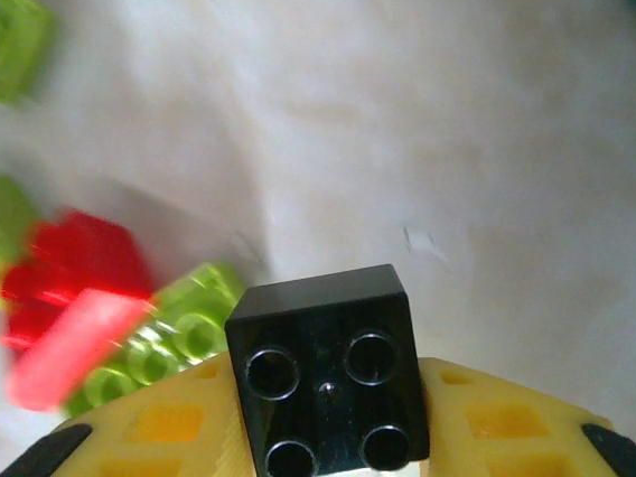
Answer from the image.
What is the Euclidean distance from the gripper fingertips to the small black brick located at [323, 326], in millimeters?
24 mm
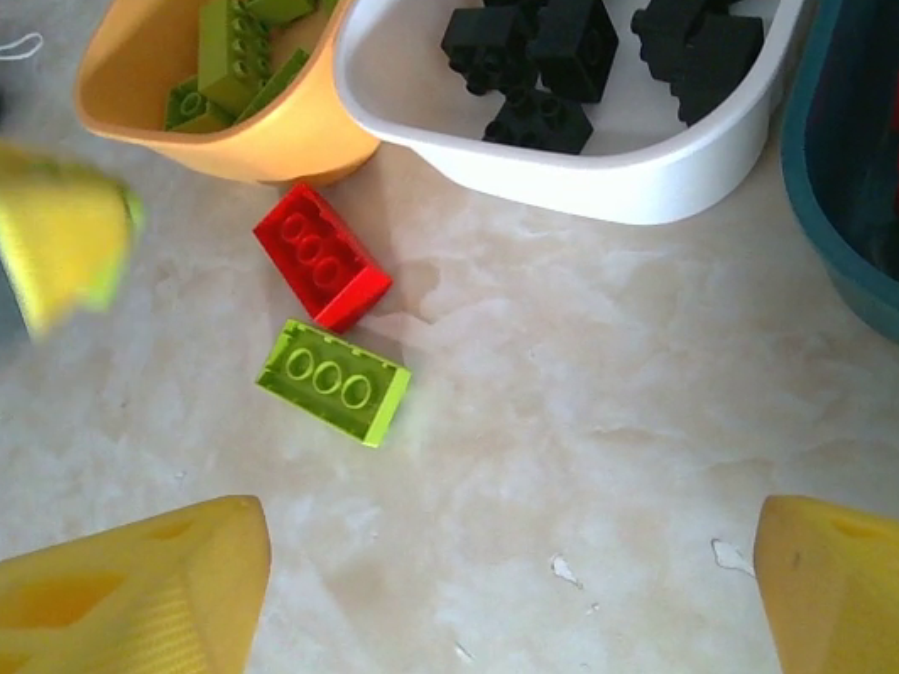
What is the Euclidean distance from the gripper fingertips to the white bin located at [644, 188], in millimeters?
132 mm
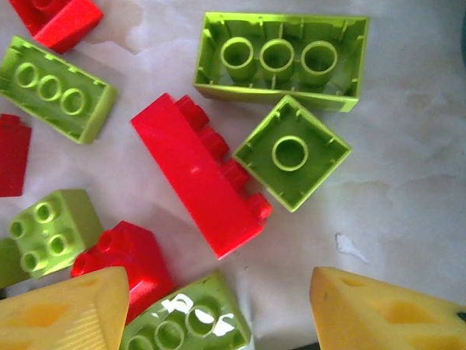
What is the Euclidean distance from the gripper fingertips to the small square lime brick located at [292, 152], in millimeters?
55 mm
